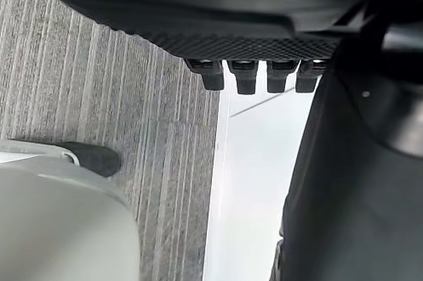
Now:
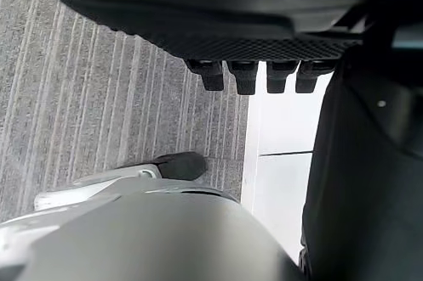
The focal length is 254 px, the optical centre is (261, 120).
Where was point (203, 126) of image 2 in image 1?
[173, 90]
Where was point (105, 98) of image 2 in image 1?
[64, 57]
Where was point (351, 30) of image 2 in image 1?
on the gripper
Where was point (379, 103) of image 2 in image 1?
on the gripper
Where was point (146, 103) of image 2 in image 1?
[110, 63]
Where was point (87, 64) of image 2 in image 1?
[44, 19]
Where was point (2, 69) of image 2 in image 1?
out of view
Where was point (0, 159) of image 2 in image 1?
out of view
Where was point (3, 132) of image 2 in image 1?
out of view
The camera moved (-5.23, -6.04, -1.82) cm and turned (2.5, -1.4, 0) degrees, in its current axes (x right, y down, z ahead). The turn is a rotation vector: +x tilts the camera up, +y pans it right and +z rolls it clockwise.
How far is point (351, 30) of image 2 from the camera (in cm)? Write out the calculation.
Match in image 1: it moves with the camera, so can't triangulate
Depth ≈ 5.9 cm
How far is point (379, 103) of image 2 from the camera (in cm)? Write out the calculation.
Match in image 1: it moves with the camera, so can't triangulate
Depth ≈ 4.7 cm
